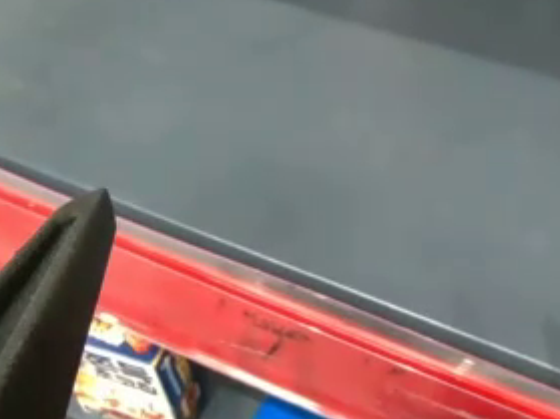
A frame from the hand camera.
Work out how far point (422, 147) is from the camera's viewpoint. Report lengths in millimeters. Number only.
293
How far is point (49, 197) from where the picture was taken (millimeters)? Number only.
284
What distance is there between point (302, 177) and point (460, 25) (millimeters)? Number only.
137
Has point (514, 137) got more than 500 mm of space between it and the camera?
no
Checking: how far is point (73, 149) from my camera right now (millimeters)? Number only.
291
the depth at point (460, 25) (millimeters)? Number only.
346
